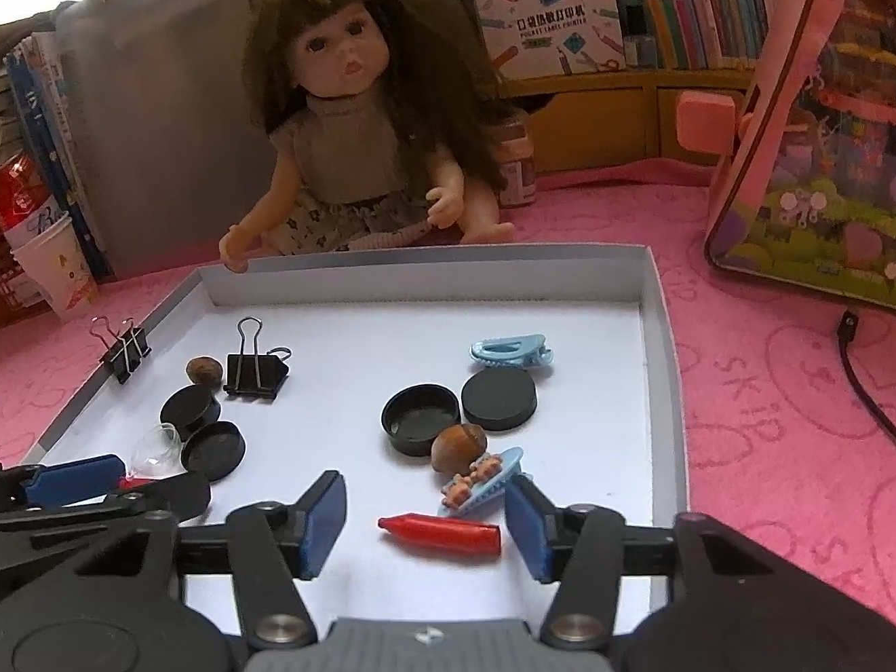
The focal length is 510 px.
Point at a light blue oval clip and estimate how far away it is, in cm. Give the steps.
Location: (513, 349)
Opposite edges: (471, 354), (550, 349)
Size in pixels = √((550 - 471)² + (354 - 349)²) = 79 px
Actual size ≈ 3.7 cm
Depth = focal length · actual size / size in pixels = 510 · 3.7 / 79 = 23.9 cm
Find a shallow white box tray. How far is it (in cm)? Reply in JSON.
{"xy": [369, 325], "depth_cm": 28.9}
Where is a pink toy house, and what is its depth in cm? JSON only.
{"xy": [841, 187], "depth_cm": 19.5}
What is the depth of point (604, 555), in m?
0.076
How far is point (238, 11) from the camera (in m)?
0.339
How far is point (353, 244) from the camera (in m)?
0.354
